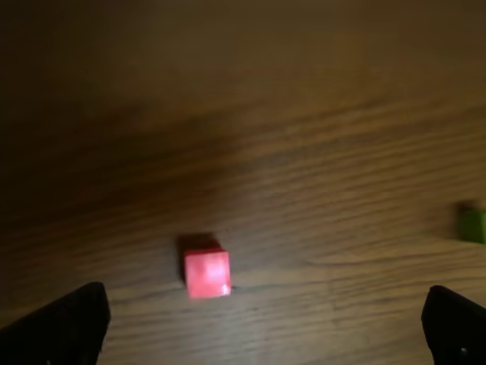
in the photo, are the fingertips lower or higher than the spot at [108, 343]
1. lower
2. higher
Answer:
2. higher
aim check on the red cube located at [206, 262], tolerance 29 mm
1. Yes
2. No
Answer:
2. No
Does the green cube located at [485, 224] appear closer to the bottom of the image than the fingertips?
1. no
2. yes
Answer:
1. no
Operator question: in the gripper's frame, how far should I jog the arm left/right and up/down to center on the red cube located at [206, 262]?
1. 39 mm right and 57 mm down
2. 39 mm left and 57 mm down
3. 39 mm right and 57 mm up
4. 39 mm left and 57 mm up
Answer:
2. 39 mm left and 57 mm down
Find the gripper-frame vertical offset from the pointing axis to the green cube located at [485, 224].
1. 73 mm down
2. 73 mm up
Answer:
1. 73 mm down
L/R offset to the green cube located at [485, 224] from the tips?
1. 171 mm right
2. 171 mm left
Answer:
1. 171 mm right
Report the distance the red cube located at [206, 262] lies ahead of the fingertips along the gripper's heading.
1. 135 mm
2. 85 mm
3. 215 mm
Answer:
2. 85 mm
